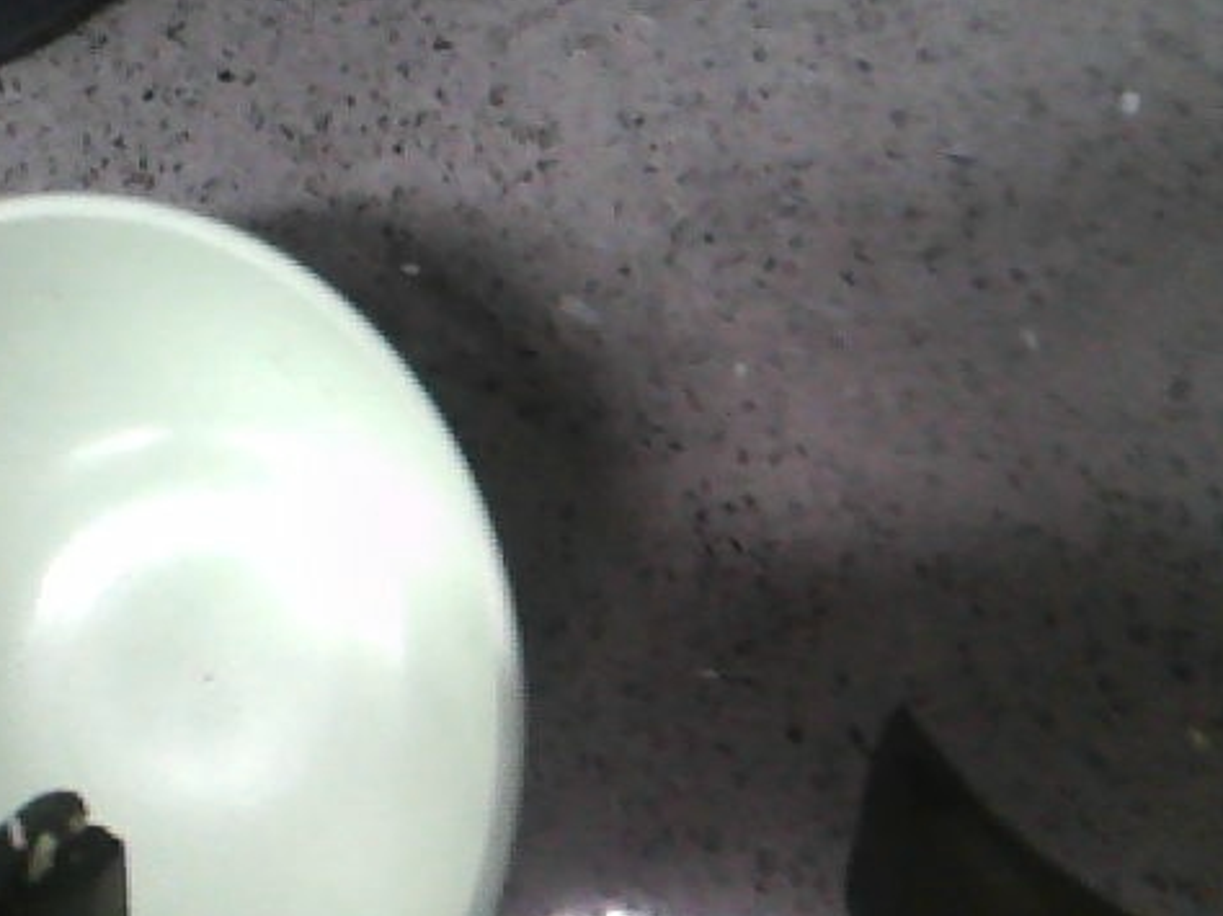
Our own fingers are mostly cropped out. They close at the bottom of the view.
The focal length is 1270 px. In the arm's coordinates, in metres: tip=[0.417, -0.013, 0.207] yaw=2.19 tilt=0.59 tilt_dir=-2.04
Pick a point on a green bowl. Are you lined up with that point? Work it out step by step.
Green bowl: at (68, 499)
Where the gripper would land: (649, 811)
Error right in the image ≈ -0.096 m
Error up in the image ≈ 0.055 m
Image right, in the arm's axes = (cos(yaw), sin(yaw)) = (cos(2.19), sin(2.19)) = (-0.580, 0.814)
Image up, in the arm's axes = (-sin(yaw), cos(yaw)) = (-0.814, -0.580)
Move = error right × image right + error up × image up = -0.096 × (-0.580, 0.814) + 0.055 × (-0.814, -0.580) = (0.011, -0.110) m
New position = tip + move = (0.417, -0.013) + (0.011, -0.110) = (0.428, -0.123) m
Length of the move = √(0.011² + (-0.110)²) = 0.111 m
Lined up (within 0.02 m)? 0.111 ≥ 0.02, so no
